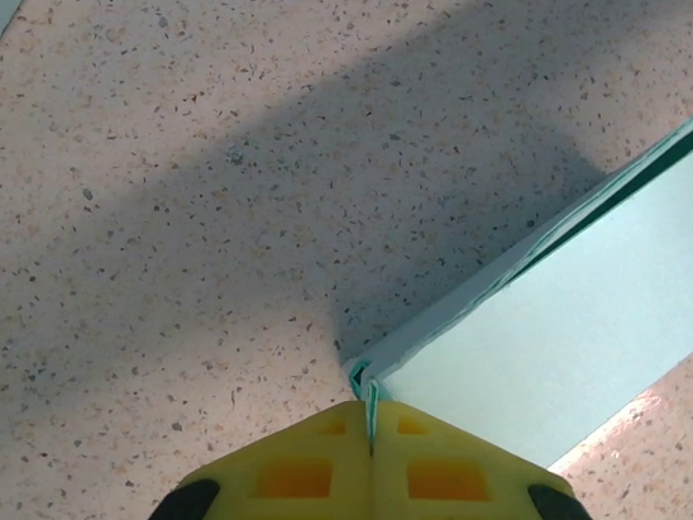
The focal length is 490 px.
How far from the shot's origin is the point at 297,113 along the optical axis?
0.734ft

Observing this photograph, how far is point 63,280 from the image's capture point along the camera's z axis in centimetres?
20.9

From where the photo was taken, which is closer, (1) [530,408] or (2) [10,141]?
(1) [530,408]

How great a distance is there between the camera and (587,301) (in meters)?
0.110

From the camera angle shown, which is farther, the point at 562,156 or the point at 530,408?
the point at 562,156

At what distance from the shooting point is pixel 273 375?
8.25 inches

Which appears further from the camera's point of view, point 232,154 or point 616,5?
point 616,5

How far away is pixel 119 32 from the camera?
0.732 ft

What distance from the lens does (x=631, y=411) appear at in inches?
8.49

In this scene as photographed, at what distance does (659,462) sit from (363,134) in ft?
0.650

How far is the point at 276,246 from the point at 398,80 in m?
0.097

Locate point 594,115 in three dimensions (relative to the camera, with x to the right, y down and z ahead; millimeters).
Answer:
(121, -70, 232)

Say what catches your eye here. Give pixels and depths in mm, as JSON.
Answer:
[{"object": "paper box", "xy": [594, 313], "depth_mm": 110}]

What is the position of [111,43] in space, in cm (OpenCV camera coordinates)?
(-10.6, -9.8, 22.2)

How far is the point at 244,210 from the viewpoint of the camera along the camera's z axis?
217 mm

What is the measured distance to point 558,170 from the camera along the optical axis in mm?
228

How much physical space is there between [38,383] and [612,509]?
248 mm

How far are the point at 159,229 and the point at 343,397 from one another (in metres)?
0.106
